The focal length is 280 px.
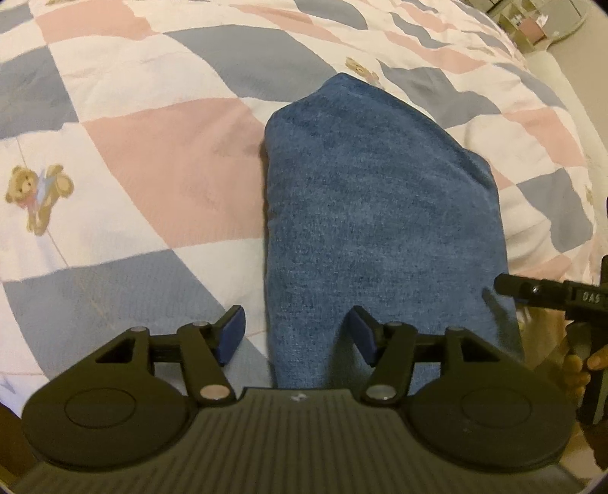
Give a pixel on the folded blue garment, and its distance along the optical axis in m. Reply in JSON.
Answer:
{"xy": [380, 236], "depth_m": 0.178}

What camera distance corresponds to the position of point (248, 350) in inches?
6.46

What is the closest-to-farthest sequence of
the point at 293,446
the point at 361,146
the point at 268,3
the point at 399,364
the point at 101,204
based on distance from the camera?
the point at 293,446
the point at 399,364
the point at 101,204
the point at 361,146
the point at 268,3

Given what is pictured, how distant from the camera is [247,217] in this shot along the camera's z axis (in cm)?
18.8

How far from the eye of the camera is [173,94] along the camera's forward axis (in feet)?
0.62

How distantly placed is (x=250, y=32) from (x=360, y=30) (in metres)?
0.22

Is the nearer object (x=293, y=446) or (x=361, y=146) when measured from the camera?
(x=293, y=446)

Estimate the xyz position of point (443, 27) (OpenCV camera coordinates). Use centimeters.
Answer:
(36.0, -54.3, 47.6)

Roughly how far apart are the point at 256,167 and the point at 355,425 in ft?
0.59

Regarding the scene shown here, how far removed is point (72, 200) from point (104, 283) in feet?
0.21

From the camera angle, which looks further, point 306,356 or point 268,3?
point 268,3

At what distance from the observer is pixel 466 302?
0.656 feet

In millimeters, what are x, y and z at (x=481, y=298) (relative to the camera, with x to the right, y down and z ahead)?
(160, 45, 209)

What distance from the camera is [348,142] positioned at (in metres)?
0.18

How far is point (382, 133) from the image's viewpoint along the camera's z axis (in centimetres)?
19.2

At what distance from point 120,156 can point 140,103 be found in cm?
5.0

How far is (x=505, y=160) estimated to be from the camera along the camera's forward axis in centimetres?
29.4

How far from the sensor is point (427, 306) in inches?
7.19
